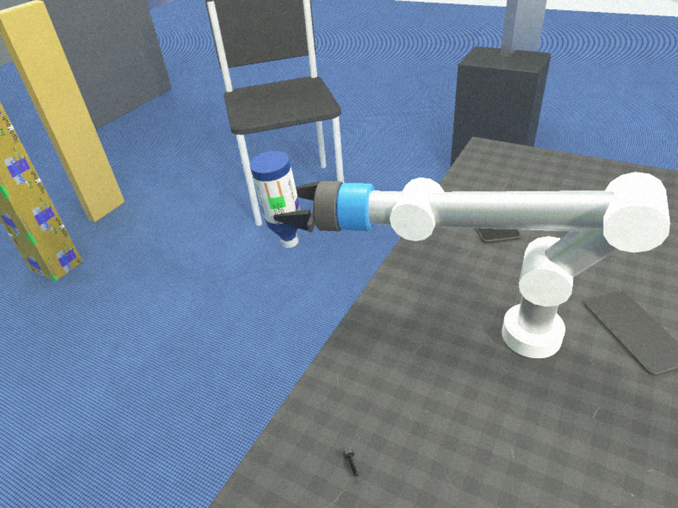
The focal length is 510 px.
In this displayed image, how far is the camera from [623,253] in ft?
3.008

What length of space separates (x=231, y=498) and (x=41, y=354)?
1421 millimetres

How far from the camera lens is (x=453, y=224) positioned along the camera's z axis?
715 mm

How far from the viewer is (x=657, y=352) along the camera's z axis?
2.417 feet

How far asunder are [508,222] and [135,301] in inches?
63.05

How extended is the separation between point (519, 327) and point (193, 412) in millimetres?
1095

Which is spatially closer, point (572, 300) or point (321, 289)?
point (572, 300)

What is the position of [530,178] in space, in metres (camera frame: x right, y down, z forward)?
(0.422, -0.167, 1.129)

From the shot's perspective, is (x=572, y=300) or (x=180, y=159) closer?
(x=572, y=300)

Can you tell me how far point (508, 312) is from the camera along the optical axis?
0.783m

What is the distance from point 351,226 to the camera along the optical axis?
766 millimetres

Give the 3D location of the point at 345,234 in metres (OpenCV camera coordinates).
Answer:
(0.027, -0.083, 2.137)

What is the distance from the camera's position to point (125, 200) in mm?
2473

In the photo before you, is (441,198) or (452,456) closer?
(452,456)

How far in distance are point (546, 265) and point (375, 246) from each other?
1.403m

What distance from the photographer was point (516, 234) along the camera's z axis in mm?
968

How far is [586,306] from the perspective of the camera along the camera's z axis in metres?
0.820

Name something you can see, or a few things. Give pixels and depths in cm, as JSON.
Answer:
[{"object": "bottle", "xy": [276, 192], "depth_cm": 76.3}, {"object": "bolt", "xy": [349, 456], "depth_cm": 64.7}, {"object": "phone", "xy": [636, 332], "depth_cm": 76.8}]
